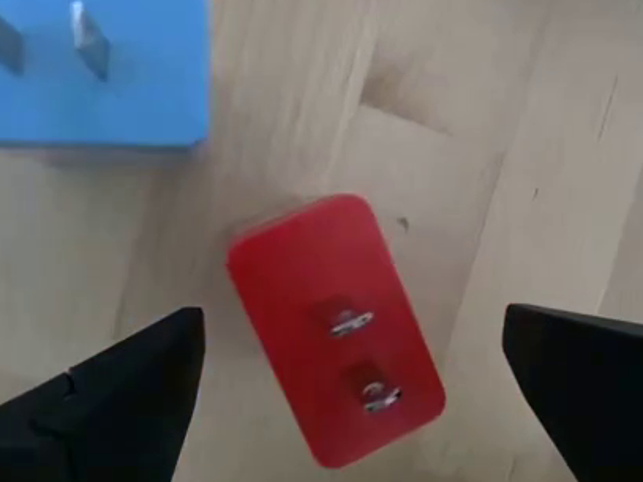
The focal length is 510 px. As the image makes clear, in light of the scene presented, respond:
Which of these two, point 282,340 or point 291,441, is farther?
point 291,441

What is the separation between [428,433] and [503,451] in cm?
2.6

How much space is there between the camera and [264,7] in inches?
5.39

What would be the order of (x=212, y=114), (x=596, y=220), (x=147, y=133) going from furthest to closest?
(x=596, y=220) → (x=212, y=114) → (x=147, y=133)

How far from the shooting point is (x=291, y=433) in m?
0.148

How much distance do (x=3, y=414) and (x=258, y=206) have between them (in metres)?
0.087

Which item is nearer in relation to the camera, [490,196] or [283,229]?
[283,229]

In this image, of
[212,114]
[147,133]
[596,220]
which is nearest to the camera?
[147,133]

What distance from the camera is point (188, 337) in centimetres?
9.8

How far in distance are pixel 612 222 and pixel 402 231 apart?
0.230ft

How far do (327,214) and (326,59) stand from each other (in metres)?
0.071

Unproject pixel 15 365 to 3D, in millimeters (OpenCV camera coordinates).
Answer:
(-80, 33, 132)

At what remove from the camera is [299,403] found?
9.2 centimetres

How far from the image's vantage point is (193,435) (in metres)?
0.142

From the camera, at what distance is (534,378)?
95mm

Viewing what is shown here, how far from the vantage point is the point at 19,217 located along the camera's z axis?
0.424 ft

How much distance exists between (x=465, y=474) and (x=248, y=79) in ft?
0.443

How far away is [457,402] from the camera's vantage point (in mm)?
157

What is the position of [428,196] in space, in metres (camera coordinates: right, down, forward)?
(0.031, -0.013, 0.150)

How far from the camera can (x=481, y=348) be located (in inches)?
6.19

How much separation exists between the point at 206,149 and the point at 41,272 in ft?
0.175

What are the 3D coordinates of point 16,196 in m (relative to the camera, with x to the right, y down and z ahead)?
(-0.078, -0.011, 0.129)
